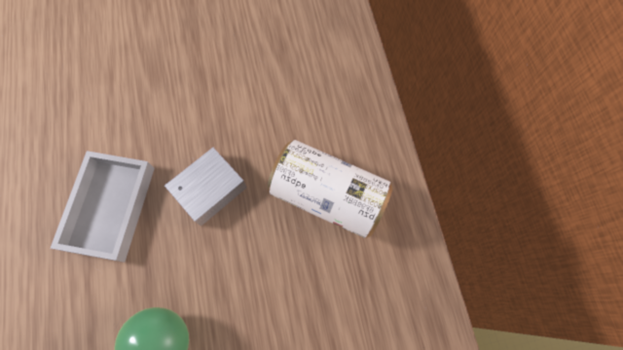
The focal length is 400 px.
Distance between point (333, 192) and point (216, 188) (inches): 5.2 inches
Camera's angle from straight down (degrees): 18°
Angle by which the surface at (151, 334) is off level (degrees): 23°
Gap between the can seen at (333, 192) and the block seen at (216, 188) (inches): 1.1 inches
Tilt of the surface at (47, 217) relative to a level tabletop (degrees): 0°
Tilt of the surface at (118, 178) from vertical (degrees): 90°
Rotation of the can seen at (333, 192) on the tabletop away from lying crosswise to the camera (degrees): 25°
